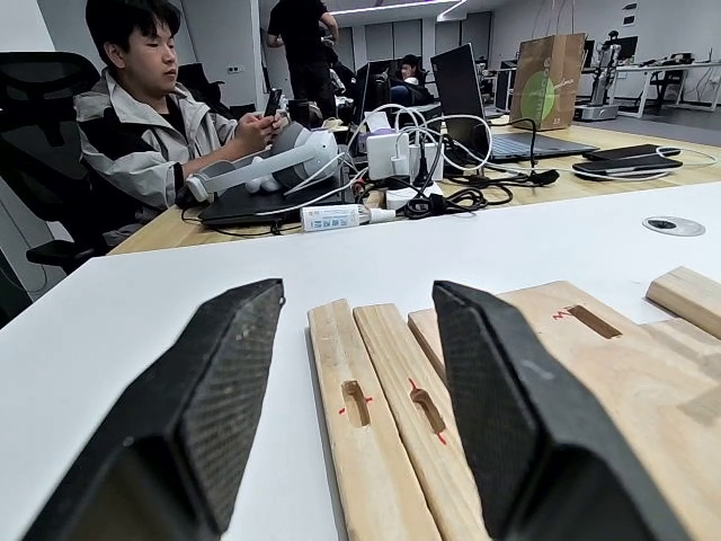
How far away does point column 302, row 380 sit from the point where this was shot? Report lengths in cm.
Approx. 24.0 cm.
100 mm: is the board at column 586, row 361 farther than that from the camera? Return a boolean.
True
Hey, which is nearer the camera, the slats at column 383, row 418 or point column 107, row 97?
The slats at column 383, row 418.
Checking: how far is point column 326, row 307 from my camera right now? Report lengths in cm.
Approx. 28.0 cm.
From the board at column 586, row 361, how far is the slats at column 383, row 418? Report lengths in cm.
Approx. 12.4 cm.
